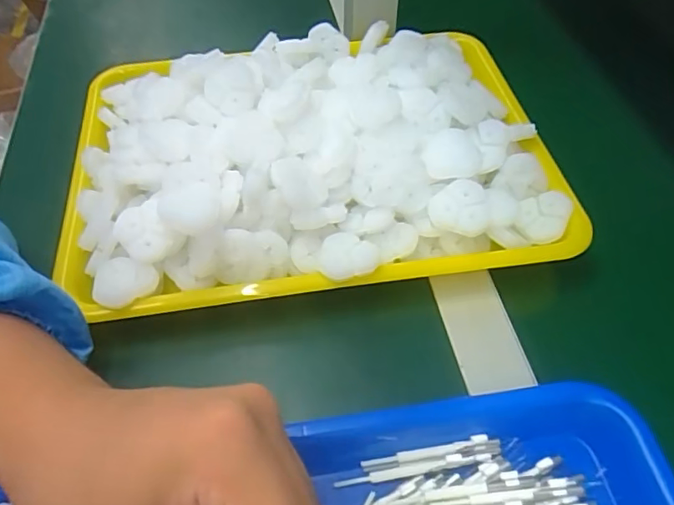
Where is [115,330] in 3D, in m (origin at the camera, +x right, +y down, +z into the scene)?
(-0.127, 0.045, 0.307)

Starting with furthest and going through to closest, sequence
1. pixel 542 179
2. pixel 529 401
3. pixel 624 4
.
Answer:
pixel 624 4
pixel 542 179
pixel 529 401

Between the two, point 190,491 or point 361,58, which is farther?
point 361,58

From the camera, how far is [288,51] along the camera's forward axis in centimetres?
40.9

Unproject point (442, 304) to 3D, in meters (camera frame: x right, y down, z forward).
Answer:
(0.065, 0.032, 0.338)

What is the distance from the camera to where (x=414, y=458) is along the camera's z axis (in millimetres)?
275

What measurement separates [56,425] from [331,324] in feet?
0.552

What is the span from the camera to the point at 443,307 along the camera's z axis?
33.8cm

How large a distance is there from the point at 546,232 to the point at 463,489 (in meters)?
0.168

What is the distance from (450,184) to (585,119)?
1.073 meters

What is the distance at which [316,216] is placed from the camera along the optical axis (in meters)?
0.327

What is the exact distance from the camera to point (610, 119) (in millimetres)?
1236

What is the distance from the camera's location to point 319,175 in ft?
1.114

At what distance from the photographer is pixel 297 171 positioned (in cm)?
33.7

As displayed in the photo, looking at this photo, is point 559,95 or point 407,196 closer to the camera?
point 407,196

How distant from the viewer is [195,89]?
14.73 inches

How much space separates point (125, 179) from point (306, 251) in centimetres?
12.9

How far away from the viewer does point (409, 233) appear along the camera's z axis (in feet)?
1.123

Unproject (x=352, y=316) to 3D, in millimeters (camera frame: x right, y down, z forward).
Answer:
(9, 39, 332)

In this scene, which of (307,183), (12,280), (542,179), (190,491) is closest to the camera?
(190,491)

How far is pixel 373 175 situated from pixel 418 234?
47 millimetres

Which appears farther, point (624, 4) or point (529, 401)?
point (624, 4)

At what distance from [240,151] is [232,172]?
1.6 centimetres
